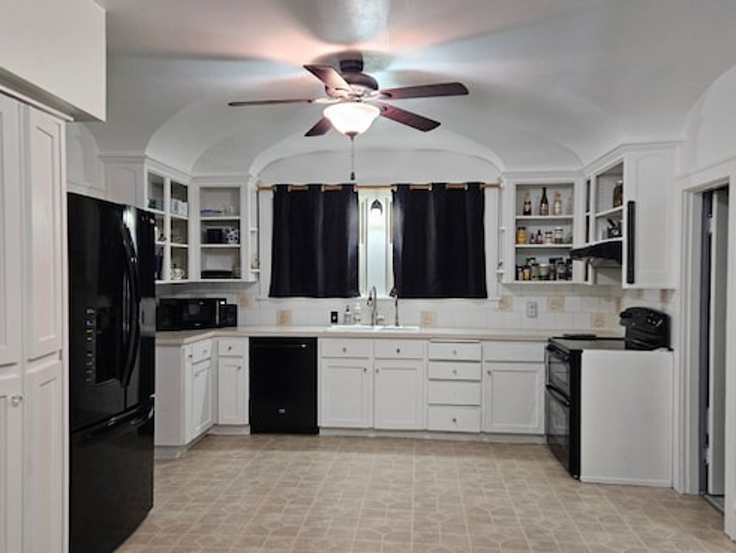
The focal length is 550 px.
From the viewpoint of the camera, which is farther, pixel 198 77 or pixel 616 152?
pixel 616 152

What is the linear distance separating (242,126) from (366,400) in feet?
7.95

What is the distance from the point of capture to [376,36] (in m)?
2.69

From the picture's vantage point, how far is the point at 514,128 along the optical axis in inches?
169

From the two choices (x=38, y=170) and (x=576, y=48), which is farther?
(x=576, y=48)

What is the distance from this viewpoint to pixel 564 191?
16.5 ft

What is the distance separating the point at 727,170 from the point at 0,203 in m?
3.31

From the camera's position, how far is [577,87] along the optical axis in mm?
3283

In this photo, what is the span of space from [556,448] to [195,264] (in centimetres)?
340

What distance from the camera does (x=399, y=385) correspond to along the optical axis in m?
4.61

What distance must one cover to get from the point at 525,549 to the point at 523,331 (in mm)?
2466

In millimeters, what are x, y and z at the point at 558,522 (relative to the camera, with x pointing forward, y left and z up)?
(3018, -1057, -1366)

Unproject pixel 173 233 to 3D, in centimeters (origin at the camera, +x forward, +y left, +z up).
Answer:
(497, 175, 39)

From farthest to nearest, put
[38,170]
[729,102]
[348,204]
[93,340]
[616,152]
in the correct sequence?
[348,204], [616,152], [729,102], [93,340], [38,170]

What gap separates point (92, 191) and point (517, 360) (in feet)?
11.5

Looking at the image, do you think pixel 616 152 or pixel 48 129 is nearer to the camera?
pixel 48 129

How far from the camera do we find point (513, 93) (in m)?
3.49

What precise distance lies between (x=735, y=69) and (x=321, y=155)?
3400 millimetres

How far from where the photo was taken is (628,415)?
3.62 m

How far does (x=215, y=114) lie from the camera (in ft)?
12.9

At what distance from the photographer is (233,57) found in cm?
295

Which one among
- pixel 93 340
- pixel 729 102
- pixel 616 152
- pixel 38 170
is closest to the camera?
pixel 38 170

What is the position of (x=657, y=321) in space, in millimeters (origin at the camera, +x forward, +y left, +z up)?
(3643, -1916, -300)
